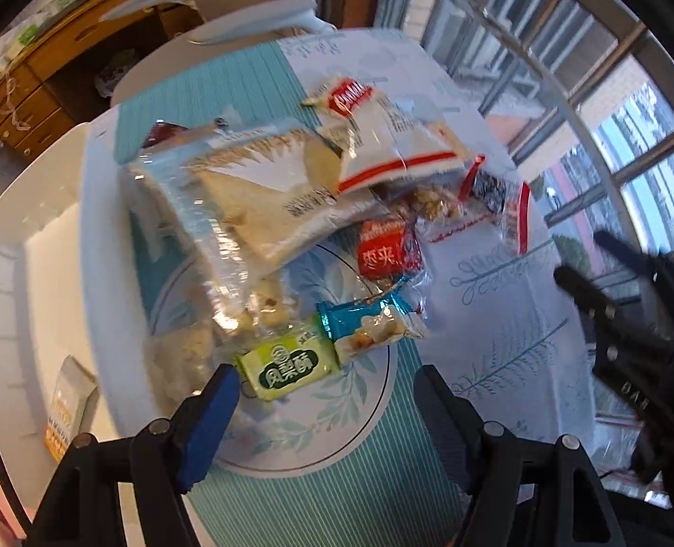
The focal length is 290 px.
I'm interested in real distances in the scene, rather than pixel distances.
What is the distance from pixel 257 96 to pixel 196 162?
0.527 feet

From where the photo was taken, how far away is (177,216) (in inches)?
6.33

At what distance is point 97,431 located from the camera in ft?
0.574

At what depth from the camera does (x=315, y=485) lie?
0.614 ft

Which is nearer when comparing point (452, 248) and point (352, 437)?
point (352, 437)

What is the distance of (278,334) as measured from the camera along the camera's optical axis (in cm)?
19.5

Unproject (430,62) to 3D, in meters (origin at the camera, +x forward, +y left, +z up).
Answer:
(0.309, -0.132, 0.295)

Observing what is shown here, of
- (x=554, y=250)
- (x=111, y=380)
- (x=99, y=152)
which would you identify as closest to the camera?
(x=111, y=380)

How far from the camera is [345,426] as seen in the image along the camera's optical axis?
0.201m

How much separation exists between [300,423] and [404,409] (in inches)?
3.23

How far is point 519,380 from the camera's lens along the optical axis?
219 millimetres

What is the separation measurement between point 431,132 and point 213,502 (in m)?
0.349

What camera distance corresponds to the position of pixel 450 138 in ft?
0.846

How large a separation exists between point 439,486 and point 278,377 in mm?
174

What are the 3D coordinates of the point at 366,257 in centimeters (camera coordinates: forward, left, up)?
(21.2, -2.2, 1.2)

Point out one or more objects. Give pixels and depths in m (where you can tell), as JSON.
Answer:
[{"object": "clear bread bag", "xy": [249, 201]}, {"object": "white tray", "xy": [56, 277]}, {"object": "blue packet", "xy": [367, 327], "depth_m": 0.191}, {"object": "green packet", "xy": [286, 366], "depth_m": 0.192}, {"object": "white bag", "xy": [386, 140], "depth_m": 0.181}]

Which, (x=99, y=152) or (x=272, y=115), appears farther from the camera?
(x=272, y=115)

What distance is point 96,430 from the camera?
17.5cm
